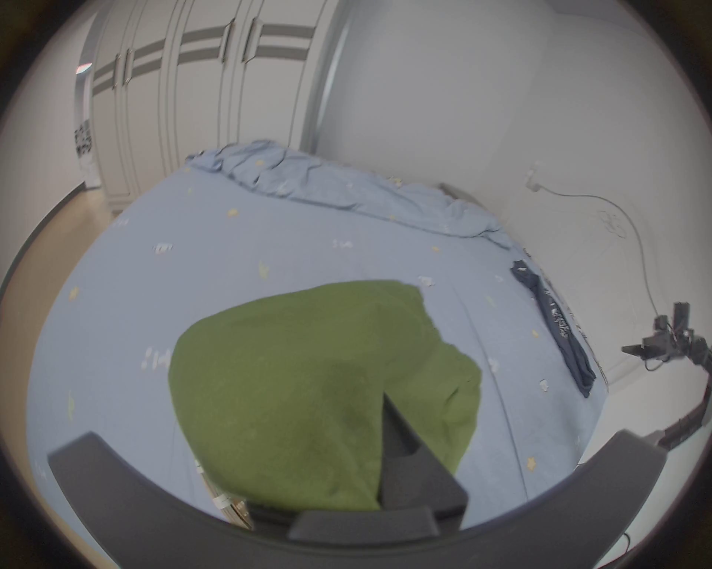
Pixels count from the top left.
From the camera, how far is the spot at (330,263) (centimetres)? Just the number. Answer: 41.0
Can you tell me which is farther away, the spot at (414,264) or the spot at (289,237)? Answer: spot at (414,264)
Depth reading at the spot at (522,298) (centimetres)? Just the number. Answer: 60.5
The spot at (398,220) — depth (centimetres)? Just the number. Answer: 65.2
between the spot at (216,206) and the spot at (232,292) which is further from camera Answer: spot at (216,206)
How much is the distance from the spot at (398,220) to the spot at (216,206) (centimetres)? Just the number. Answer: 57.9
